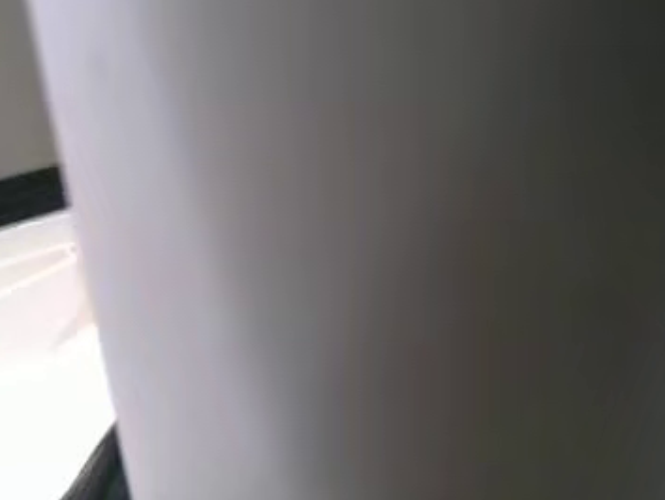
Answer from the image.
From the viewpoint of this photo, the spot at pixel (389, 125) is four centimetres away.
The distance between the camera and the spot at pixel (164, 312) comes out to five centimetres.
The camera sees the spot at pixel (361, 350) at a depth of five centimetres.
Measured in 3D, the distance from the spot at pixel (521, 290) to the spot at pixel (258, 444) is two centimetres.
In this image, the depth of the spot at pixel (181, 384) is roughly six centimetres.
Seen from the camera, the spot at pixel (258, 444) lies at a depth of five centimetres.
